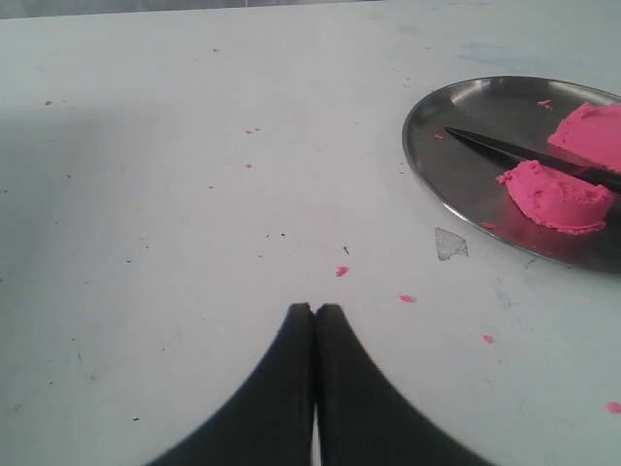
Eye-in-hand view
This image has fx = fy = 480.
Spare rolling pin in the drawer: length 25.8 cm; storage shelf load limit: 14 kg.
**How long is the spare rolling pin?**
25.8 cm

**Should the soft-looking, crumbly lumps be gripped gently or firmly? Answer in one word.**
Gently

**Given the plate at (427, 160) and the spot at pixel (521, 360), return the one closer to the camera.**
spot at pixel (521, 360)

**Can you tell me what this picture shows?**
A dark round dish holding bright pink lumps and a thin black pointed tool sits on a pale table scattered with small bits, with a black gripper at the bottom edge.

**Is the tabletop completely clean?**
No, it has scattered specks.

